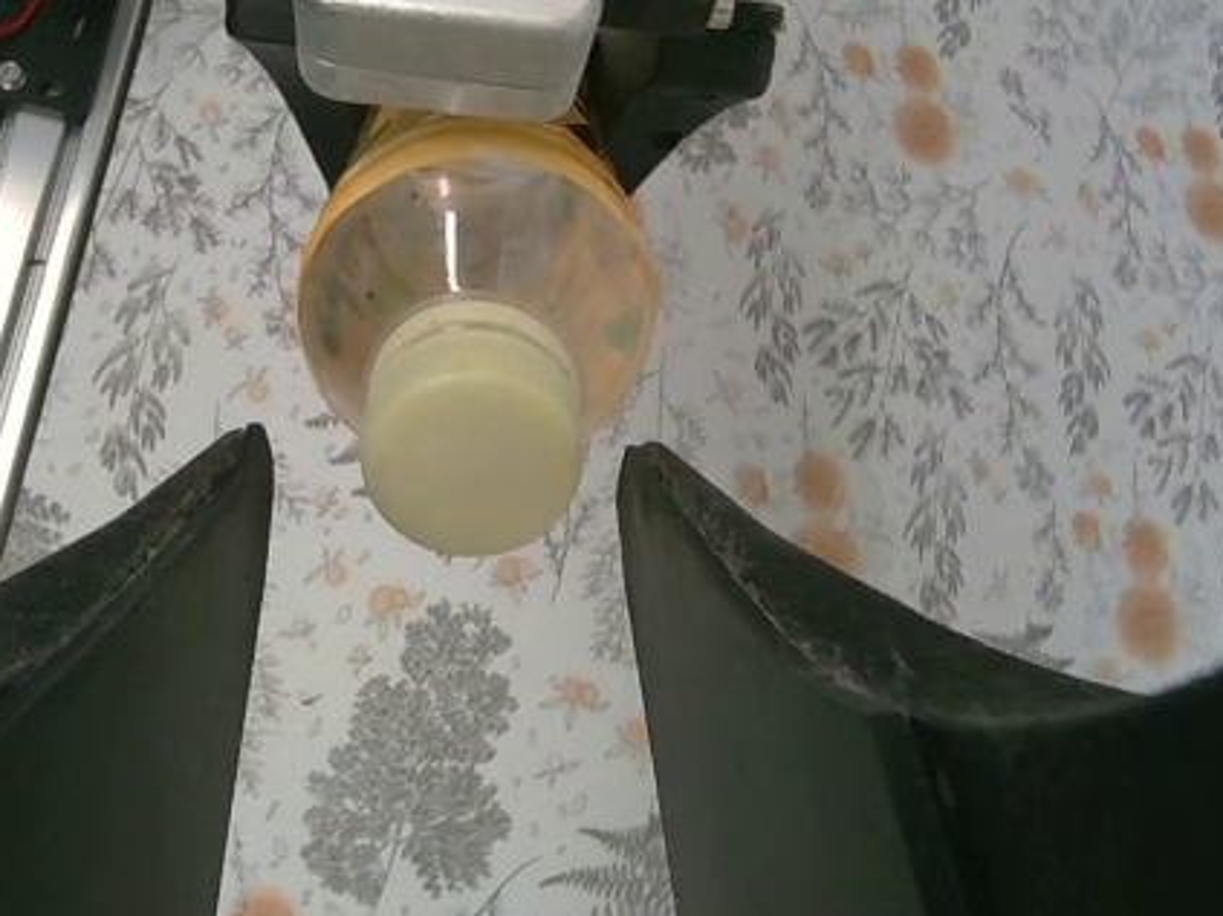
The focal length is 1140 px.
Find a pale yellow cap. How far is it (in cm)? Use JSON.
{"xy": [472, 440], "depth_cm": 14.9}
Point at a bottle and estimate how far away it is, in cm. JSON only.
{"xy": [481, 273], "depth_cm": 17.5}
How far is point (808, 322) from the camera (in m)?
0.600
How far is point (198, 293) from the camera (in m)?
0.521
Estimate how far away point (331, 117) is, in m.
0.247
